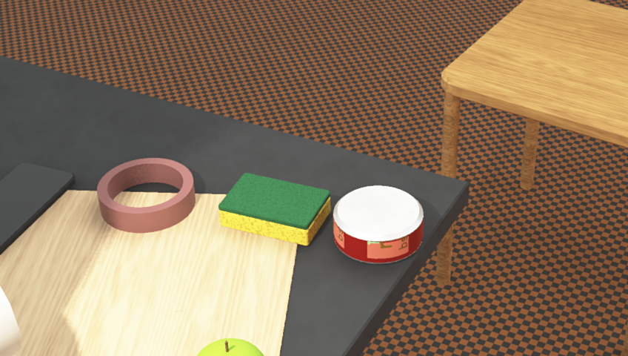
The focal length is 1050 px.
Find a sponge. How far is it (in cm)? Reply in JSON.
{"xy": [275, 208], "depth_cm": 101.3}
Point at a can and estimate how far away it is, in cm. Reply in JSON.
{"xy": [378, 225], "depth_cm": 97.5}
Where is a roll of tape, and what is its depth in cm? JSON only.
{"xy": [149, 214], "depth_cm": 101.9}
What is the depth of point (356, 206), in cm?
99.9
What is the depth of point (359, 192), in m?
1.018
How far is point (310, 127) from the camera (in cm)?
255.2
